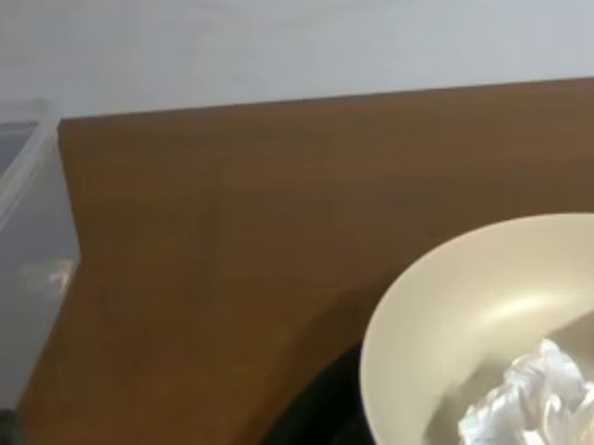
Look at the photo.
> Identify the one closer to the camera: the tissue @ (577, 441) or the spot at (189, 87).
tissue @ (577, 441)
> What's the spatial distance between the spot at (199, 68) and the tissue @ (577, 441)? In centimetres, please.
45.7
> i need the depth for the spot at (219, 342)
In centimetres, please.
36.6
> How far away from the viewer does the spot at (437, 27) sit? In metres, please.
0.583
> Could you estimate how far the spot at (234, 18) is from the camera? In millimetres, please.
578
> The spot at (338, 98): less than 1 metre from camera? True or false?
True
